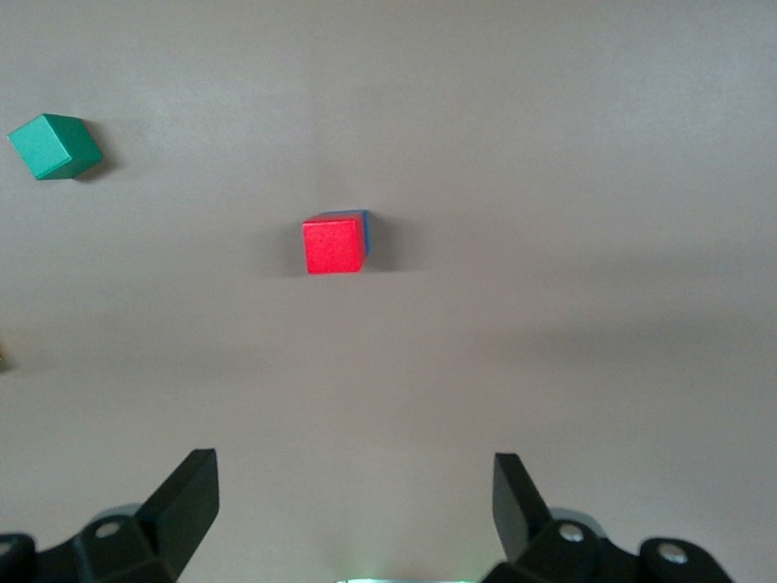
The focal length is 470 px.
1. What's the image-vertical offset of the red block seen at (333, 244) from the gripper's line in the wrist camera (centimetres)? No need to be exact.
up by 7 centimetres
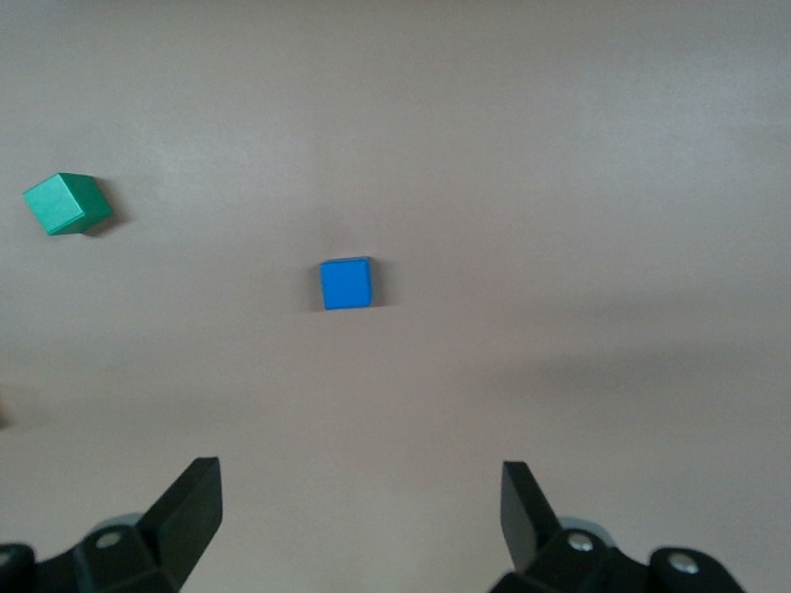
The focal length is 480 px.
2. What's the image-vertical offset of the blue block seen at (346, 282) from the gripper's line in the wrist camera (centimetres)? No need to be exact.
up by 4 centimetres
